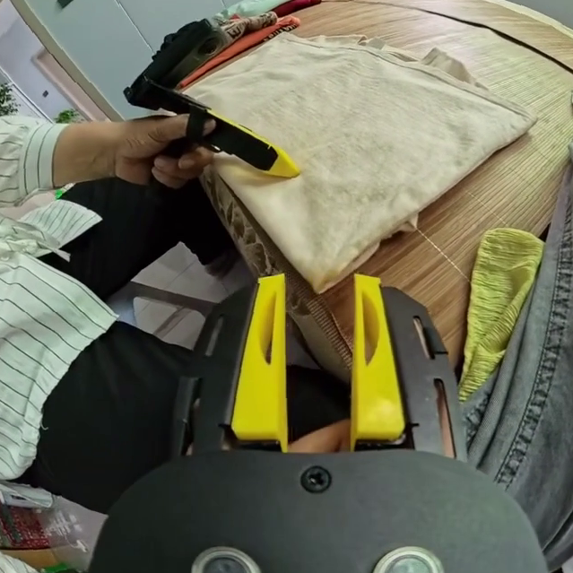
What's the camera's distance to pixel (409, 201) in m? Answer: Depth: 0.174 m.
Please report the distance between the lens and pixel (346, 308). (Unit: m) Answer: Its depth is about 0.185 m.
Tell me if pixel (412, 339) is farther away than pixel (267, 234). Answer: No.
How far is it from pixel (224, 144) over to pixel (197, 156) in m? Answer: I get 0.031 m.
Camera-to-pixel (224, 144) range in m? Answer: 0.218 m.
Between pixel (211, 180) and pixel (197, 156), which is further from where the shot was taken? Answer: pixel (211, 180)
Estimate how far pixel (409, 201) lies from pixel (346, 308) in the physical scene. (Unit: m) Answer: It comes to 0.099 m.
